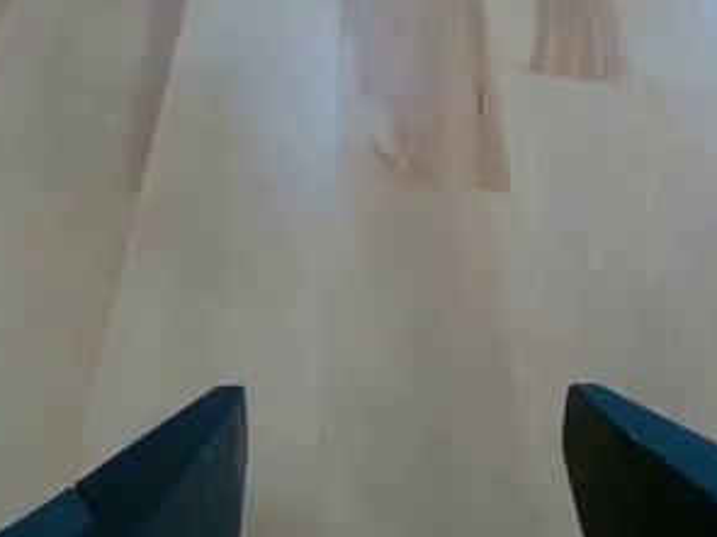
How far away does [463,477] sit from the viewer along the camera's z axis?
146 millimetres

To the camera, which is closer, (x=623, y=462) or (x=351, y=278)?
(x=623, y=462)

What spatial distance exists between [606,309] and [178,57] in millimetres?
127

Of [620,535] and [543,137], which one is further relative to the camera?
[543,137]

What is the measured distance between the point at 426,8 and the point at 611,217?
9.1cm

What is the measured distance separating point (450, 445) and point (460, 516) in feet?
0.046

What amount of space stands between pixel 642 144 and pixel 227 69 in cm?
11.3

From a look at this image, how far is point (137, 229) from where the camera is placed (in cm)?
17.2

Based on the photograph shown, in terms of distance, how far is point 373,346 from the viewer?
16.2 centimetres

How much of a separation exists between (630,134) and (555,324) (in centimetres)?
7.3

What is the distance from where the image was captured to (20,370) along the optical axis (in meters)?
0.147

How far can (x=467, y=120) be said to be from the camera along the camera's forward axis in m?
0.211

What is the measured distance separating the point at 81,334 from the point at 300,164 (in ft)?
0.220

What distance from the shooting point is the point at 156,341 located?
0.155 metres

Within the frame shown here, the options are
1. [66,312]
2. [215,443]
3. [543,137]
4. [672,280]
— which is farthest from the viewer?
[543,137]

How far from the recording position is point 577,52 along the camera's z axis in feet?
0.781

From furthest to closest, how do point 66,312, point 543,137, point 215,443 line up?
1. point 543,137
2. point 66,312
3. point 215,443

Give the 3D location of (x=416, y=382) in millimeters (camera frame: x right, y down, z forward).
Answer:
(12, 23, 157)

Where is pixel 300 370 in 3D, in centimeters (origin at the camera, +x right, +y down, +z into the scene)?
(-1.2, 2.0, 15.6)

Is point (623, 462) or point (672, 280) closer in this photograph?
point (623, 462)

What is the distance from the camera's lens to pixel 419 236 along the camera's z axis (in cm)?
18.2

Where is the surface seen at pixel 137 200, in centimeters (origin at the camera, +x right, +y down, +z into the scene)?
(-5.0, -1.5, 17.7)

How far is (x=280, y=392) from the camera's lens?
0.499ft
